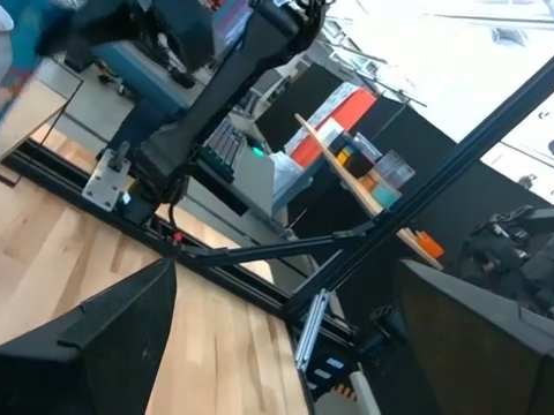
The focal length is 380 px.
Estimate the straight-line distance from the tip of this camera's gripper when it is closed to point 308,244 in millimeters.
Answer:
550

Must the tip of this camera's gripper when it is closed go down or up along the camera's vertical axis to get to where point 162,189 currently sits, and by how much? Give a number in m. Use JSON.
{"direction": "up", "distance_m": 0.047}

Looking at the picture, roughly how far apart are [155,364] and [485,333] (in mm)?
72

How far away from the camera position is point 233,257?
640mm

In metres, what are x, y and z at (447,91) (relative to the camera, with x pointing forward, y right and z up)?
(3.947, 1.744, 1.193)

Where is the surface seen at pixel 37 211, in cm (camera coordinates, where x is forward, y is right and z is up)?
(47.6, -31.8, -0.5)

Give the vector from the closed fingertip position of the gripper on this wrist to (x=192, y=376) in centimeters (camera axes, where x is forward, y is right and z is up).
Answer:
(35.4, -11.1, -19.4)

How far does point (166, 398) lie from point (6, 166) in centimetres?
37.9

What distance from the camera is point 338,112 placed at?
3946 millimetres

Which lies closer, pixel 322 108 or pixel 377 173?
pixel 377 173

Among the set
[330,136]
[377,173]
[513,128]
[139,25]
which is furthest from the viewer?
[330,136]

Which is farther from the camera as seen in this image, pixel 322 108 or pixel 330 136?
pixel 322 108

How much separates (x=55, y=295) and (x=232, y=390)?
0.257m

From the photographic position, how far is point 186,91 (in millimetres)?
936

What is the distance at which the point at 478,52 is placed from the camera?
3.973 m

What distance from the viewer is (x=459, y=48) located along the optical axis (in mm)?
4134

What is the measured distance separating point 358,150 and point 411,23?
2.409 meters

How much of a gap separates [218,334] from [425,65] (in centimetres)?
447.6

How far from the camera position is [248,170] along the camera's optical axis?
1.123 meters

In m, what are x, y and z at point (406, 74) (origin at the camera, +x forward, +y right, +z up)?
(4.366, 1.476, 1.523)

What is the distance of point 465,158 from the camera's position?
0.616m

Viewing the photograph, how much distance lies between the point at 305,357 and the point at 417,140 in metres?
2.912

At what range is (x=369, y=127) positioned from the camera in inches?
144.60

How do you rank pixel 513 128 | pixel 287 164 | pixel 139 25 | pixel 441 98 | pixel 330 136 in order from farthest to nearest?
1. pixel 441 98
2. pixel 287 164
3. pixel 330 136
4. pixel 513 128
5. pixel 139 25

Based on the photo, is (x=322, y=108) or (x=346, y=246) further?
(x=322, y=108)

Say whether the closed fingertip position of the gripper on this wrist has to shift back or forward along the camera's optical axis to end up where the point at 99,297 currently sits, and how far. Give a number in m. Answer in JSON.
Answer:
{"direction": "back", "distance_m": 0.033}

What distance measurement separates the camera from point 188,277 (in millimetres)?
615
